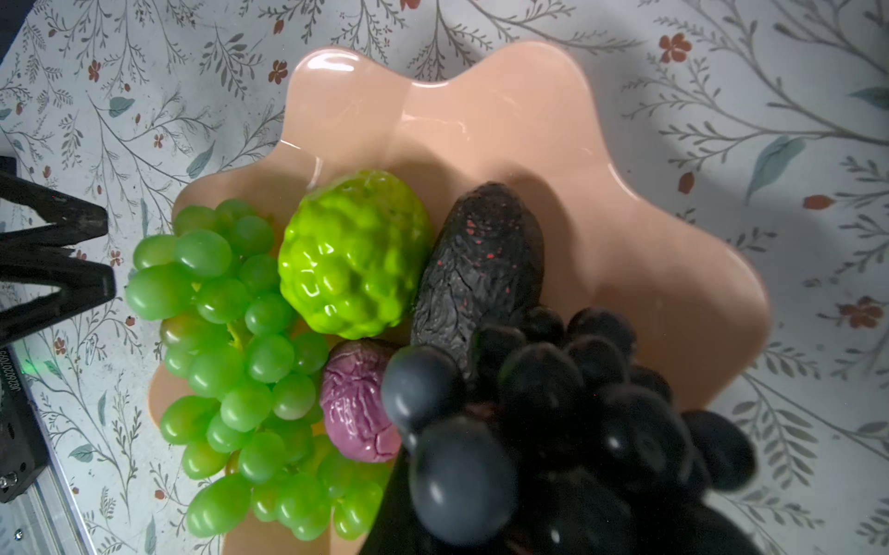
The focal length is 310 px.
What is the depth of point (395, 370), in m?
0.074
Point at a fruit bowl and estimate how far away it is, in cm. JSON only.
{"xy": [504, 124], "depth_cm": 12.9}
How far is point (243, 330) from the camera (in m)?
0.132
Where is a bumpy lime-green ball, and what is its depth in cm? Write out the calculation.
Position in the image: (356, 247)
Edges: (327, 333), (381, 170)
Size in the image = √((381 − 327)² + (333 − 170)²) = 172 px
True size ≈ 6.9 cm
Depth = focal length × true size ÷ size in the image = 310 × 6.9 ÷ 172 = 12.4 cm
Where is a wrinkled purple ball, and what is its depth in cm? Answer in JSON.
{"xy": [362, 432], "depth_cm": 13.4}
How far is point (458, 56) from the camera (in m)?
0.187
